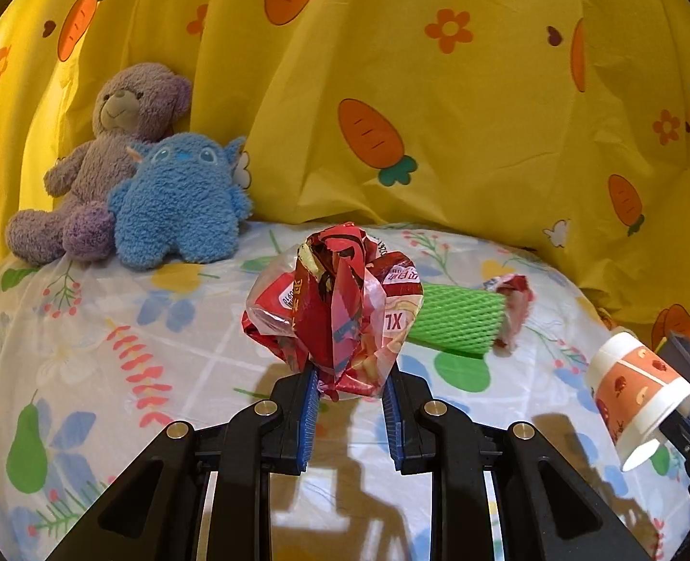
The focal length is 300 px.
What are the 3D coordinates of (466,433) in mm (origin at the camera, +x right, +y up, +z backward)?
(31, -39, -63)

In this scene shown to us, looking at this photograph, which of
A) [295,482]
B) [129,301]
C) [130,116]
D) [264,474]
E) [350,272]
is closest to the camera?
[264,474]

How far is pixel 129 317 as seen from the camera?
0.232 metres

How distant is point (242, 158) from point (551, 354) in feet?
1.542

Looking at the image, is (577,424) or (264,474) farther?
(577,424)

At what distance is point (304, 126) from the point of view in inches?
12.45

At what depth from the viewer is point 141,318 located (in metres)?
0.235

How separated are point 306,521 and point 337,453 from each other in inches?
2.09

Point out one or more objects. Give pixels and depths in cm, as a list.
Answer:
- crumpled wrapper (335, 307): 8.7 cm

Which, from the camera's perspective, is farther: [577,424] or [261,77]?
[261,77]

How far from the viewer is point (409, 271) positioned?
0.108 m

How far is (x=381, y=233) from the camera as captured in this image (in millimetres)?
441

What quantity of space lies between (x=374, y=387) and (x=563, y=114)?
0.434m

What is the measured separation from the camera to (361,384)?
3.63 inches

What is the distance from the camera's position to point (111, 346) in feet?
0.650

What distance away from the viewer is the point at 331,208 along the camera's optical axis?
0.422 meters

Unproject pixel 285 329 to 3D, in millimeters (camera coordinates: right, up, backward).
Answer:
(-20, -17, -98)

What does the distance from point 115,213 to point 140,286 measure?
11.0 cm
